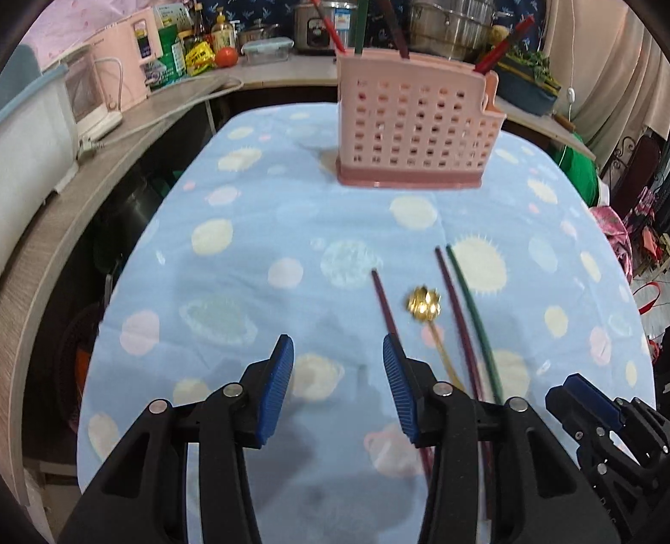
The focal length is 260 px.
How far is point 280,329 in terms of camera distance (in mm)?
186

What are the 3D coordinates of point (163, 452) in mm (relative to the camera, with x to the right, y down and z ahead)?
(-46, 49, 46)

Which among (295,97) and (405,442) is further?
(295,97)

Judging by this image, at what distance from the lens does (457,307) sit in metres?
0.19

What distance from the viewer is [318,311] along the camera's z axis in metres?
0.20

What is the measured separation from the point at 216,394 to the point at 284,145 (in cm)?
34.3

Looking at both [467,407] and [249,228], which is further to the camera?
[249,228]

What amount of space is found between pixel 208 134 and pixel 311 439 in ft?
2.15

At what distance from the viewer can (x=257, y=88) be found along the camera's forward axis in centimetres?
45.4

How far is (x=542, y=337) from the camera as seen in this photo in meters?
0.17

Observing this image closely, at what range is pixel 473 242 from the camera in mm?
232

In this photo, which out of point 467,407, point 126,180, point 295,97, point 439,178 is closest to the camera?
point 467,407

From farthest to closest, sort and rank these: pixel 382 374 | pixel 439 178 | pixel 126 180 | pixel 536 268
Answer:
pixel 126 180
pixel 439 178
pixel 536 268
pixel 382 374

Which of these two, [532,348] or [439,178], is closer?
[532,348]

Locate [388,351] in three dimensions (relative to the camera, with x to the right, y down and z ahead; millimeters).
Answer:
(24, 36, 111)

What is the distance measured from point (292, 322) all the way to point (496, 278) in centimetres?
18.4

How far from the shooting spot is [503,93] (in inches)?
20.25

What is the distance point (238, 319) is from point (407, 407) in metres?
0.15

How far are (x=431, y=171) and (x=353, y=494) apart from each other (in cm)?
30.5

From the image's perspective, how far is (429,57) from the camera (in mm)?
198

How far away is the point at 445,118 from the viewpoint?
0.21 m

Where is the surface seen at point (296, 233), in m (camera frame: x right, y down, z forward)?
(-0.036, -0.036, 0.238)

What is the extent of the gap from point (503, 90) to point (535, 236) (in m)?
0.61
